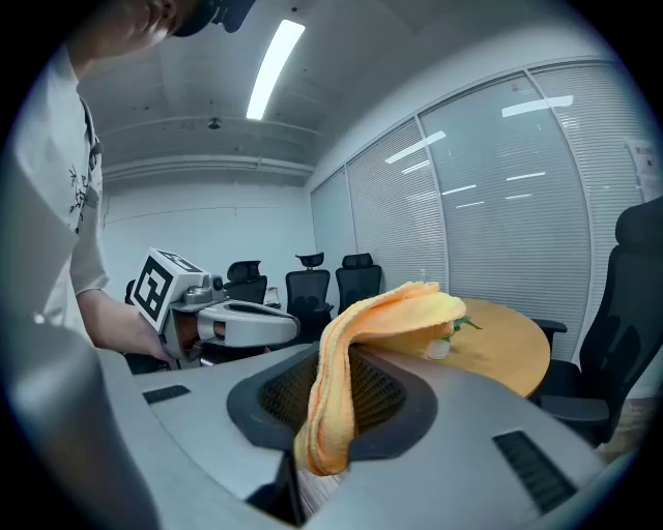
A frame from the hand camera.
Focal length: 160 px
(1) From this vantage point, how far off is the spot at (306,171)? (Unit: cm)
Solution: About 263.1 cm from the camera.
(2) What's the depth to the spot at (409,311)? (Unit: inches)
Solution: 4.1 in.
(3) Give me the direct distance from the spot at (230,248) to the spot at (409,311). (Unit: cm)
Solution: Straight line: 280.3 cm.
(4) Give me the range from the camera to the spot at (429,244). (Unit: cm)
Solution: Roughly 122.3 cm from the viewpoint.
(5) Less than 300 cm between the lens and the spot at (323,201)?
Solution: yes
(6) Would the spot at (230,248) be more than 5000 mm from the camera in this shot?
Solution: no
